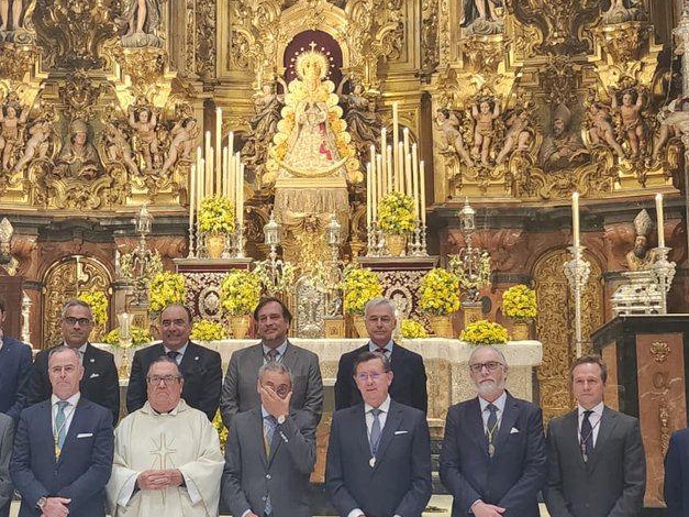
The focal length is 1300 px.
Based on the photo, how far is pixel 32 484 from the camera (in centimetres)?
624

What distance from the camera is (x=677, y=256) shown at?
14515 mm

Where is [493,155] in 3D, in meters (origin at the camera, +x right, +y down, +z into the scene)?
(1.80, -1.24, 15.86)

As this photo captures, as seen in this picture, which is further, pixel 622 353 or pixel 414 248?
pixel 414 248

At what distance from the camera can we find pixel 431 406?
10558 mm

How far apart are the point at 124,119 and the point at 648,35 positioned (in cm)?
635

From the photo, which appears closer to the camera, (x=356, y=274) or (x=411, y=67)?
(x=356, y=274)

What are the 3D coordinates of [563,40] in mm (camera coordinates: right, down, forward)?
(2634, -2637, 15904)

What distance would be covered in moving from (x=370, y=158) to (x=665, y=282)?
6.05 m

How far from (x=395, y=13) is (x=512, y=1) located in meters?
1.68

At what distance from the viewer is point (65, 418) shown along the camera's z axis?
21.0 ft

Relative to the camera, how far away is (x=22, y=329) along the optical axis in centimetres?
1389

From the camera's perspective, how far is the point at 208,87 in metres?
16.9

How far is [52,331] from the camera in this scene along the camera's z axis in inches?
620

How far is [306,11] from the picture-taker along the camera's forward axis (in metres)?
16.7

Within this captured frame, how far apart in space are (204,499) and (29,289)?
9873 mm

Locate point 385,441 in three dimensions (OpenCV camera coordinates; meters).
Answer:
(0.19, 0.89, 6.39)

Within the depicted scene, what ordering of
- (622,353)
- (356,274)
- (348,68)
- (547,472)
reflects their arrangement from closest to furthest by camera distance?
(547,472) → (622,353) → (356,274) → (348,68)

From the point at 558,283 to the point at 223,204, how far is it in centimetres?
450

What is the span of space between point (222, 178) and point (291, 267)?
241 centimetres

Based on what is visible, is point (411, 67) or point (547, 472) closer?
point (547, 472)

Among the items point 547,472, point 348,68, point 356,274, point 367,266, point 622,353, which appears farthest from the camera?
point 348,68

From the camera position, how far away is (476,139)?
15.8m
